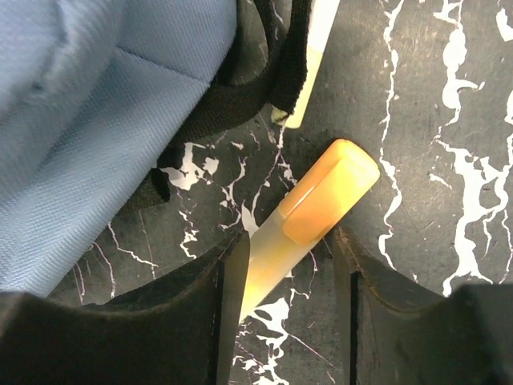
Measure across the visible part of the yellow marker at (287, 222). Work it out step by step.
True size ≈ 2.3 cm
Opposite edges: (274, 210), (313, 246)
Size in pixels = √((313 − 274)² + (246 − 210)²) = 53 px
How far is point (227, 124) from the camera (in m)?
0.14
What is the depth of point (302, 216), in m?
0.14
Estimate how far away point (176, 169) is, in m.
0.15
